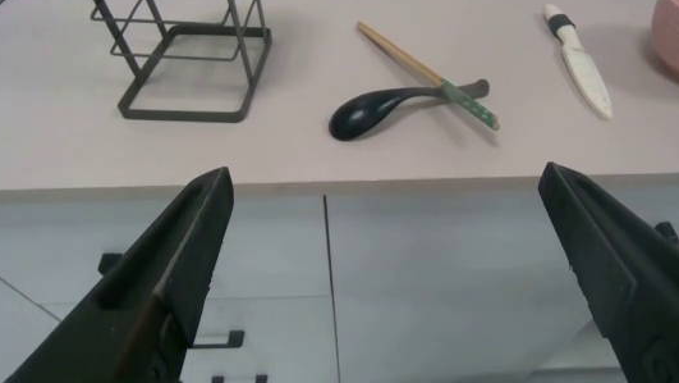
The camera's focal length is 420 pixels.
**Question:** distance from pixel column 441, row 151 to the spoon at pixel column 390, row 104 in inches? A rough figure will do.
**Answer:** 2 inches

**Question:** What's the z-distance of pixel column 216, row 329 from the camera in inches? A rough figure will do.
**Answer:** 23 inches

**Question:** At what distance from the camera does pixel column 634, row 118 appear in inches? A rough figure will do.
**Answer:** 15 inches

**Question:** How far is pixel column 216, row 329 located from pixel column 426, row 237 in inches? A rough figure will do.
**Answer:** 13 inches

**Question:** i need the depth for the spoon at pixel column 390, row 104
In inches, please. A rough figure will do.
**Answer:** 13 inches

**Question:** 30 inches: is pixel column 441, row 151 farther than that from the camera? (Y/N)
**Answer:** N

